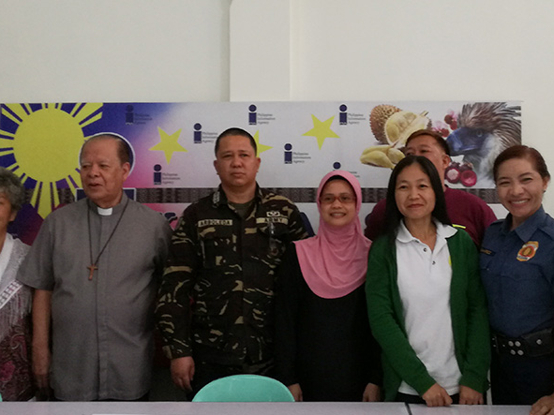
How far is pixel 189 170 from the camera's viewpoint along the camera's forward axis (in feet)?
9.89

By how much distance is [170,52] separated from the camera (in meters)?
3.14

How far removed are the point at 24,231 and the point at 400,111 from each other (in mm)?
2238

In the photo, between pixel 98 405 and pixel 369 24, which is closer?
pixel 98 405

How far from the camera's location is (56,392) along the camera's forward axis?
92.9 inches

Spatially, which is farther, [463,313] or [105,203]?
[105,203]

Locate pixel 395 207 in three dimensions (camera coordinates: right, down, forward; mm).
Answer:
(466, 0, 2032)

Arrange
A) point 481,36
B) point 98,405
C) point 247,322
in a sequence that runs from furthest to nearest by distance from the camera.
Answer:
point 481,36
point 247,322
point 98,405

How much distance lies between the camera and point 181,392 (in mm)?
2977

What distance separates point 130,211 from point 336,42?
1.54m

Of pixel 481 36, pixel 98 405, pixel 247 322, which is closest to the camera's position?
pixel 98 405

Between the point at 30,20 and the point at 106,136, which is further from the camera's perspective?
the point at 30,20

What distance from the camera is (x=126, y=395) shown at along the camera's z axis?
2.32m

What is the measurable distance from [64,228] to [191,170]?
31.3 inches

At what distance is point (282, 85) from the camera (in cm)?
300

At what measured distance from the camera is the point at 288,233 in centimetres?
237

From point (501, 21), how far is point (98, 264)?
2.57 m

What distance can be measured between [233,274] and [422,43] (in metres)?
1.79

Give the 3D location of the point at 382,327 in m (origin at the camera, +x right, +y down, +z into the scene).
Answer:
(0.39, 0.44, 1.89)

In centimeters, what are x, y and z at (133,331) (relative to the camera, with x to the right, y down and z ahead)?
(-63, 54, 235)

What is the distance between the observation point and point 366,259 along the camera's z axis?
2161mm

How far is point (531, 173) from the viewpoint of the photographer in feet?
6.05

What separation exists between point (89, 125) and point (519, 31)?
255 cm
